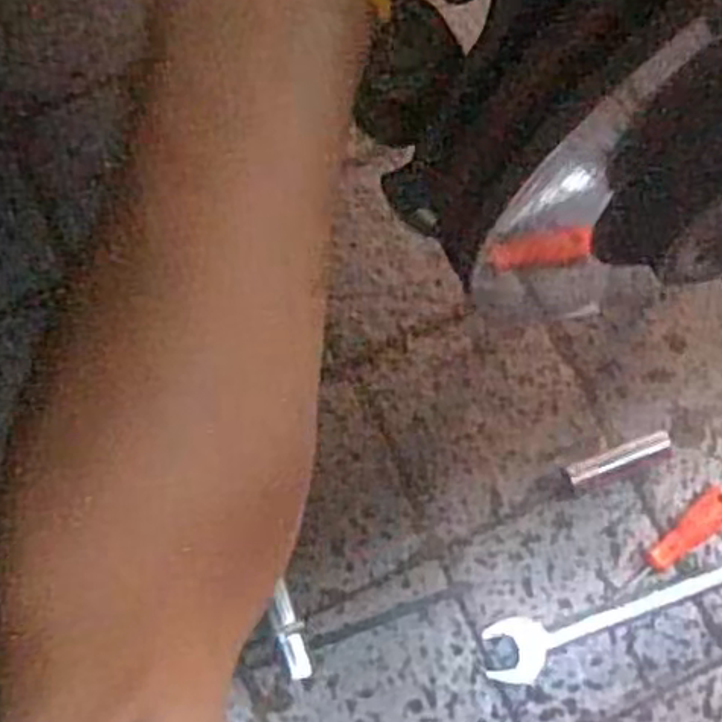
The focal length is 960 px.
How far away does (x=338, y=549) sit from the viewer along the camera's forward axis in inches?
27.59

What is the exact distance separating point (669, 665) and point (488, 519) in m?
0.161

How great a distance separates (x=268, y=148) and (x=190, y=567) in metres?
0.133

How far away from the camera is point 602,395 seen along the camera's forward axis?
28.38 inches

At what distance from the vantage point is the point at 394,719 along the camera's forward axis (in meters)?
0.660

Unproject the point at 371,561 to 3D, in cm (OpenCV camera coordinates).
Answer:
(0.8, 14.5, 69.6)

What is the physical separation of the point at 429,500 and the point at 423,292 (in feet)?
0.529

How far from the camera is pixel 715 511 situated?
27.00 inches

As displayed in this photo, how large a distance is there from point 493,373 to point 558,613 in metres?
0.183

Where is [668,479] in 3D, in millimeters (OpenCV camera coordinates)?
(227, 88, 697)

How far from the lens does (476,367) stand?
73.1 cm

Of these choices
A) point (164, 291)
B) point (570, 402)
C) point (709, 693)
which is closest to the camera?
point (164, 291)

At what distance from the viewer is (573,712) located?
65.2 centimetres

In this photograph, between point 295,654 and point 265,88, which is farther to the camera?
point 295,654

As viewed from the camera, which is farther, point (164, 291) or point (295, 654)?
point (295, 654)

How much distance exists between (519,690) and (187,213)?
47.8cm

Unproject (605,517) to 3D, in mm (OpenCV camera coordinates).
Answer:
(179, 115, 692)

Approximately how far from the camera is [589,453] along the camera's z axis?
708 millimetres

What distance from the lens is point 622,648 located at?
66.2cm

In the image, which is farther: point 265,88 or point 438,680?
point 438,680

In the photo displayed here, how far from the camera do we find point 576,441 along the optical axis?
0.712m

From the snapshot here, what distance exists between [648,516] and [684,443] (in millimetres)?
63

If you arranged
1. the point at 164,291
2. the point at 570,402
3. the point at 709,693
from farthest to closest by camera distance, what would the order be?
the point at 570,402 > the point at 709,693 > the point at 164,291
